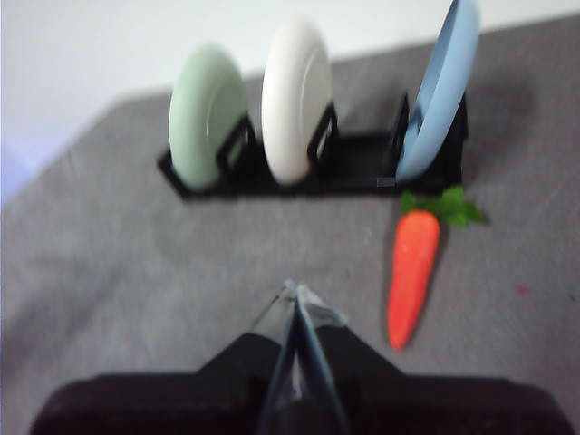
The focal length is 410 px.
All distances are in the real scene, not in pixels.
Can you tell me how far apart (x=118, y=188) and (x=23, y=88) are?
1.929 feet

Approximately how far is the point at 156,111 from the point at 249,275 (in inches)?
22.79

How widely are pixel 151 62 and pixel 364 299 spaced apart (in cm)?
78.9

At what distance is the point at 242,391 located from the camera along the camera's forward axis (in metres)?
0.055

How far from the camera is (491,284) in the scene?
371mm

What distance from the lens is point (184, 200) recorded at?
2.048ft

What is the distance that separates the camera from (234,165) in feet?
1.948

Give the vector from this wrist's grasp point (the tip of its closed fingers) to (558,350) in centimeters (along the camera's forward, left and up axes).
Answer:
(18.3, -20.2, -7.8)

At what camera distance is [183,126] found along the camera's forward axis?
455 mm

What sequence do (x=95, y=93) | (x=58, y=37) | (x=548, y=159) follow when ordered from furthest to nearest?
(x=95, y=93) > (x=58, y=37) > (x=548, y=159)

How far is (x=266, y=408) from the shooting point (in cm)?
7.7

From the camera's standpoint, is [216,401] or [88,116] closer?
[216,401]

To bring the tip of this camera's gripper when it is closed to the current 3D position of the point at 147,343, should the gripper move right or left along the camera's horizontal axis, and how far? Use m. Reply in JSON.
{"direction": "left", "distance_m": 0.165}

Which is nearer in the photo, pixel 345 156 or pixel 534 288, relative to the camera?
pixel 534 288

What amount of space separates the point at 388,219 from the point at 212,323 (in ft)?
0.742

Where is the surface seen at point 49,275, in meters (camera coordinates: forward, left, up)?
(0.600, 0.362, -0.088)

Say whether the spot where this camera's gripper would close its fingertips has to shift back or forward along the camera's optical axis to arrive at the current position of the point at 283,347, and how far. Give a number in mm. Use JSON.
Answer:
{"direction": "back", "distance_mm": 40}

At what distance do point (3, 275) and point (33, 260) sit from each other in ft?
0.178

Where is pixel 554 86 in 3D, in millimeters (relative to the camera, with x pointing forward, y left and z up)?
(524, -328, 166)

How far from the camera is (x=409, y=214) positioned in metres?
0.418

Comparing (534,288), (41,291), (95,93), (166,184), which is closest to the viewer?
(534,288)

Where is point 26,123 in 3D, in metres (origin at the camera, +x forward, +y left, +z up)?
(1.138, 0.751, 0.257)

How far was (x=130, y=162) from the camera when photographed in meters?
0.770

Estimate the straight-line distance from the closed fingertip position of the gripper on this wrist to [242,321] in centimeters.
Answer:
31.4

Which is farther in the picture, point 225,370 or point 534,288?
point 534,288

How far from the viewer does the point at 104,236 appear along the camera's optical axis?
0.628 metres

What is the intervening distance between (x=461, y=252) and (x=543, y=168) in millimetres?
140
